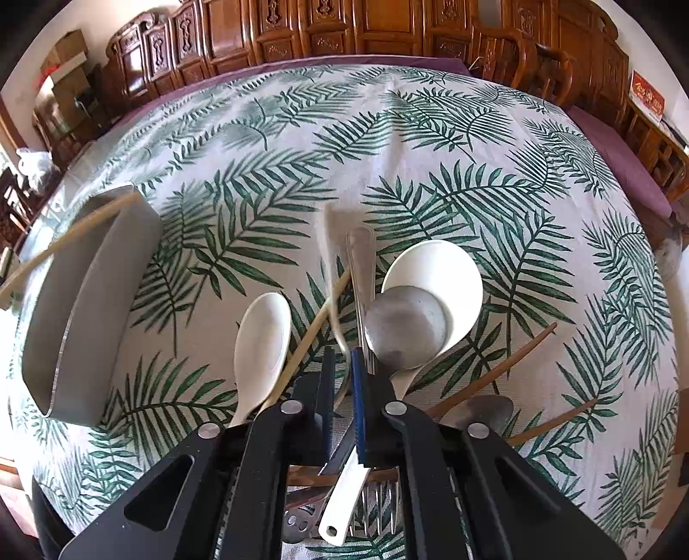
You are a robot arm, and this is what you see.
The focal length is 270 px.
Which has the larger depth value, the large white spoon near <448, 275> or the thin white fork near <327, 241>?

thin white fork

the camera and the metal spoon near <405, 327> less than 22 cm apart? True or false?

true

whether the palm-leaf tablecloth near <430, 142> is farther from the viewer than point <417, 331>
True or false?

true

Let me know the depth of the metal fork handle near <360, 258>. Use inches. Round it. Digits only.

6

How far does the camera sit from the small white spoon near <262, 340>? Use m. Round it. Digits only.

0.13

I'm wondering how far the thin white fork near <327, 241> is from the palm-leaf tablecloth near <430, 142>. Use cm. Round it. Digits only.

15

